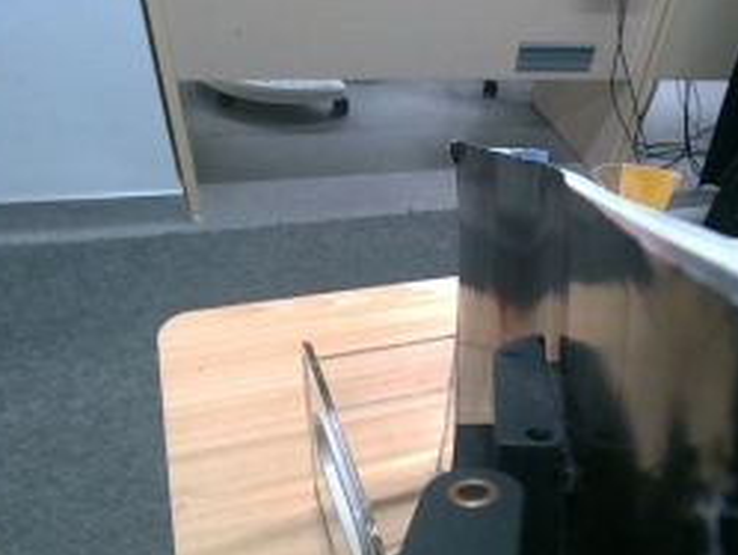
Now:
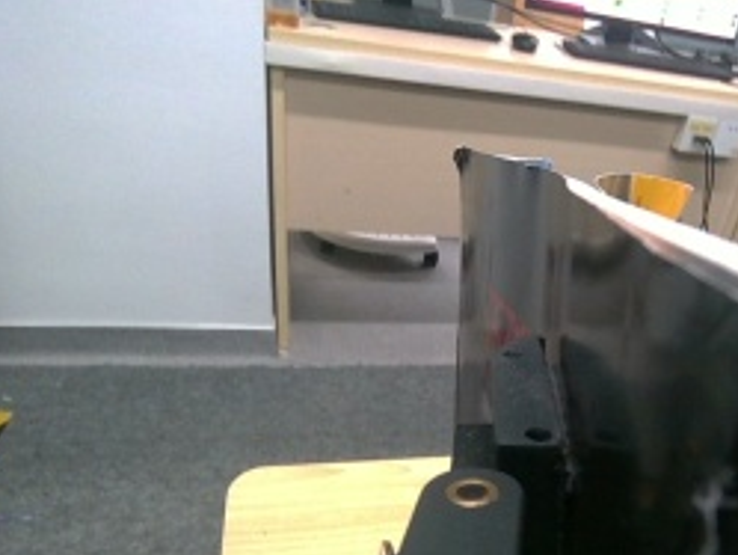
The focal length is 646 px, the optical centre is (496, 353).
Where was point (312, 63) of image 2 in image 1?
out of view
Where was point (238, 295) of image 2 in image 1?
[137, 160]
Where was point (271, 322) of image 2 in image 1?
[178, 186]
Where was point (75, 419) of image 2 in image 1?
out of view
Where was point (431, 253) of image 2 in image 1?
[340, 100]
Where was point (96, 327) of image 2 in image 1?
out of view
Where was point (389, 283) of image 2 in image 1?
[300, 136]
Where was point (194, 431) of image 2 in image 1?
[116, 305]
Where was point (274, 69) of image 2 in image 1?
out of view
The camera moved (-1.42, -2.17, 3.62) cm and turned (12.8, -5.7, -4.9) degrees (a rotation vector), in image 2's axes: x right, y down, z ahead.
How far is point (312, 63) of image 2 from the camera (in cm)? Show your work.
In image 1: out of view, so can't triangulate
Estimated depth ≈ 125.2 cm
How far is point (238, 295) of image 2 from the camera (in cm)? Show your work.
In image 1: (137, 160)
Lens distortion: small
With the camera's turn undone = (137, 160) rotated by (-12.8, 5.7, 4.9) degrees = (240, 290)
Shift in y = 290 - 295 = -5 px, too small to triangulate
Estimated depth ≈ 150.1 cm
